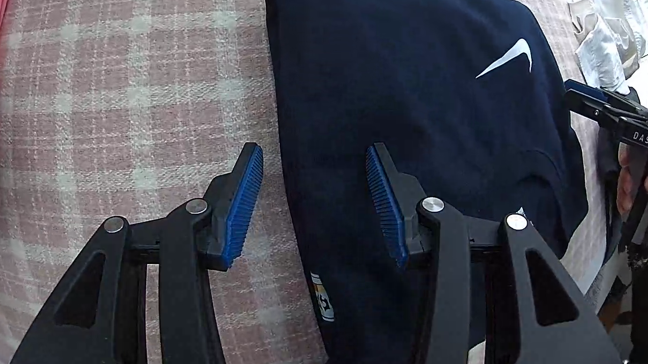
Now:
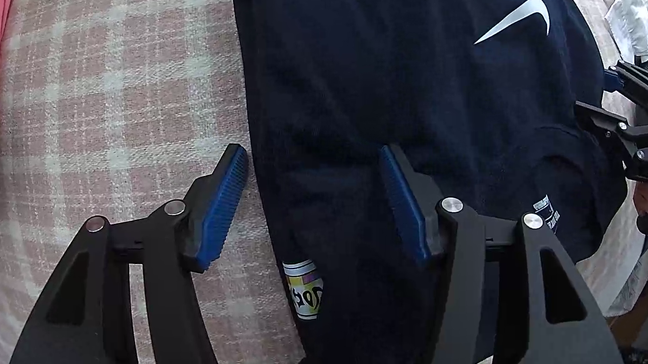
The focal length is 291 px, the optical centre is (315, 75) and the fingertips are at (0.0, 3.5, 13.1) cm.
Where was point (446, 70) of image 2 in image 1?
[448, 101]
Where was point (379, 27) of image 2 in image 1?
[394, 61]
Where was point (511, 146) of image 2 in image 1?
[495, 166]
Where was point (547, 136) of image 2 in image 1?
[526, 157]
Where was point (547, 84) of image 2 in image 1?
[529, 113]
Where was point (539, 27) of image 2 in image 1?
[524, 64]
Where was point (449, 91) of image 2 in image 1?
[449, 118]
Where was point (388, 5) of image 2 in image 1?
[402, 42]
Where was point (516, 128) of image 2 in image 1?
[501, 150]
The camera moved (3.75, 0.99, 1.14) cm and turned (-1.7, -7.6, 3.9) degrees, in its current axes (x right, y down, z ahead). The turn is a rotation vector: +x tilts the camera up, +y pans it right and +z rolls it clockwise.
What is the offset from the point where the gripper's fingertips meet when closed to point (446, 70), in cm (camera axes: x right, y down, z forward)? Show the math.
In image 1: (448, 101)
Lens distortion: too large to triangulate
Estimated depth: about 14.1 cm
Right of the camera: about 6.8 cm
Down from the camera: about -0.2 cm
From the fingertips = (right, down, depth) - fingertips = (6.8, -0.2, 14.1) - (0.0, 3.5, 13.1) = (6.8, -3.7, 1.0) cm
Would closing now pinch that exact spot? no
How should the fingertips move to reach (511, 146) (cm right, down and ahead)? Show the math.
In image 1: (495, 166)
Lens distortion: too large to triangulate
Estimated depth: about 13.7 cm
Right of the camera: about 11.3 cm
Down from the camera: about 4.1 cm
From the fingertips = (right, down, depth) - fingertips = (11.3, 4.1, 13.7) - (0.0, 3.5, 13.1) = (11.3, 0.6, 0.6) cm
Would closing now pinch that exact spot? no
